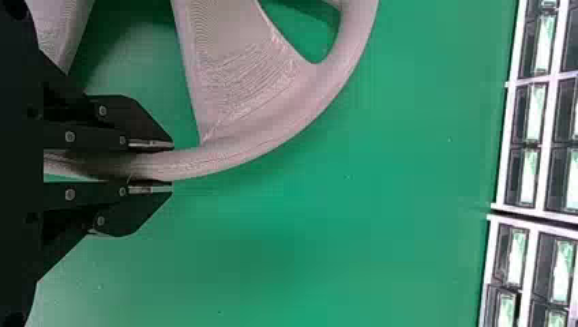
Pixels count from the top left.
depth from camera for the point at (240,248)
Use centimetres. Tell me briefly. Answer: Around 29.2 centimetres.
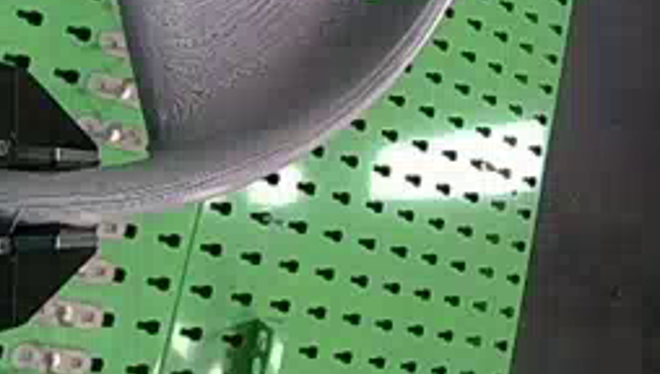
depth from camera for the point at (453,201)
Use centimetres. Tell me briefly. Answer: Around 79.1 centimetres.
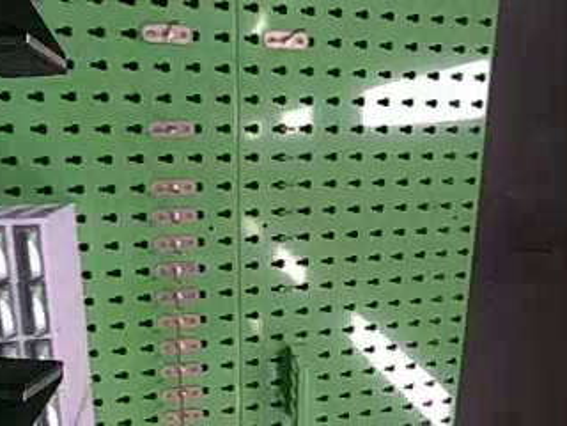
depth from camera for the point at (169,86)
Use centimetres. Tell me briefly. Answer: Around 61.9 centimetres.
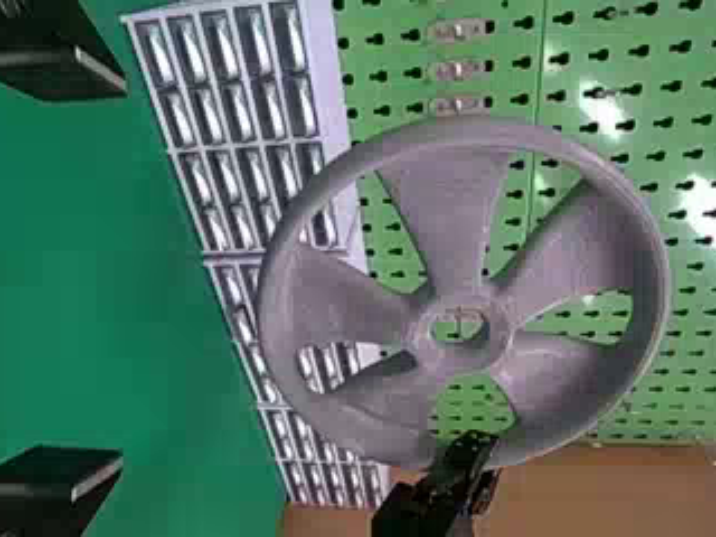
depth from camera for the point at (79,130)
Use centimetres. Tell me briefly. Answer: Around 50.1 centimetres.
